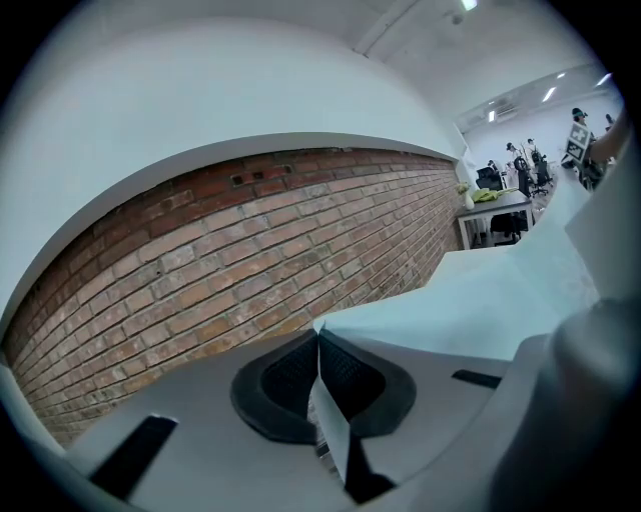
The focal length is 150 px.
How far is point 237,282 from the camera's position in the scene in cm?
43.0

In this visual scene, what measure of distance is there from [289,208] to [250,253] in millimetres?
209

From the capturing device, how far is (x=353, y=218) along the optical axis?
64.4 centimetres

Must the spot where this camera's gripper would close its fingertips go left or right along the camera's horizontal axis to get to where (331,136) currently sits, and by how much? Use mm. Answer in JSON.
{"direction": "right", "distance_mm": 46}

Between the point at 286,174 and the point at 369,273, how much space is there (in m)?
0.54

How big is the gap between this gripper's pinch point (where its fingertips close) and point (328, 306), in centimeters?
46.9

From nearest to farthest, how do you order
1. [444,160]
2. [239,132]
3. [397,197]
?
[239,132] → [397,197] → [444,160]

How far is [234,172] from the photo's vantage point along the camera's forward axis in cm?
43.5

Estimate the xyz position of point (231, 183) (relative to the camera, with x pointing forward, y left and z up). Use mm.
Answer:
(431, 282, 248)

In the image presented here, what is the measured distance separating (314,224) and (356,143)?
0.46 metres

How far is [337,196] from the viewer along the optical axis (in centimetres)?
61.4

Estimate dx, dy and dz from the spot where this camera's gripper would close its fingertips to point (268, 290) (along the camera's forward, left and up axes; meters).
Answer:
(0.360, 0.163, -0.052)

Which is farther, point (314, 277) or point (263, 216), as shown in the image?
point (314, 277)

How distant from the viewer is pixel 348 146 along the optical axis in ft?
1.99

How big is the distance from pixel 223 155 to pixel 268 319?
0.53 meters

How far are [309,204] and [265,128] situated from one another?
0.30 metres

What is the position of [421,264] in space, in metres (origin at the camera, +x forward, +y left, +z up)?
(0.889, -0.695, -0.044)

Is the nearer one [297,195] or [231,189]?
[231,189]

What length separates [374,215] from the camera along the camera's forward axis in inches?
27.88

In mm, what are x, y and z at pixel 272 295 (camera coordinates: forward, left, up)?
(472, 143, -123)

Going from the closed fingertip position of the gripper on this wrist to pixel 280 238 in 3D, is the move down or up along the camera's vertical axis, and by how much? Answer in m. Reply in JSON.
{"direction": "up", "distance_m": 0.119}

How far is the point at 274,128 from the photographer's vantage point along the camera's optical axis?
1.197 ft

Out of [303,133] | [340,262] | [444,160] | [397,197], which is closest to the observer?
[303,133]

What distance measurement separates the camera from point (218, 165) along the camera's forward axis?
0.41m

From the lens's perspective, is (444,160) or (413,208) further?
(444,160)

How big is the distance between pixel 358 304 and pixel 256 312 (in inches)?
16.13

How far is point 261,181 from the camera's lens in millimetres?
477
